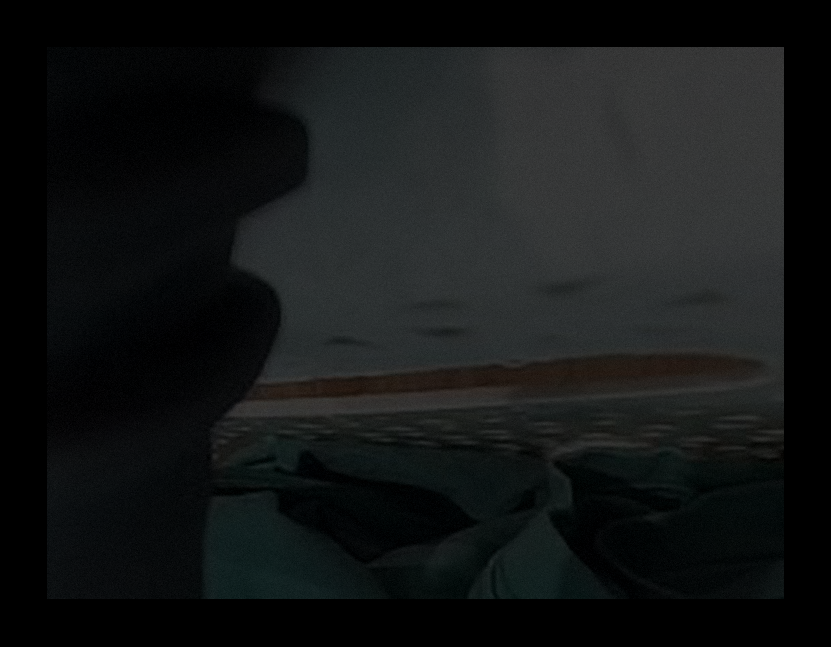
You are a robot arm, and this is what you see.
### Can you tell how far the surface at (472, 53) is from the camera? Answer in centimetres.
8.1cm, roughly.

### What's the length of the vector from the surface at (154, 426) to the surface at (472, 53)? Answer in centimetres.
I get 4.6cm.

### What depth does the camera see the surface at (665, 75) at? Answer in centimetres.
About 7.5cm from the camera.

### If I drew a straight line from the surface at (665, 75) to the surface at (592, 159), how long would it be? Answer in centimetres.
Close to 1.0cm.

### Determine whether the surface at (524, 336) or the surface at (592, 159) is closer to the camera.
The nearer one is the surface at (592, 159).

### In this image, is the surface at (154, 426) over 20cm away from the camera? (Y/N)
N.

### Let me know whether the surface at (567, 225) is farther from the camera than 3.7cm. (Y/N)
Y.

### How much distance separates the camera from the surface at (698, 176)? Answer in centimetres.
It's 7.7cm away.

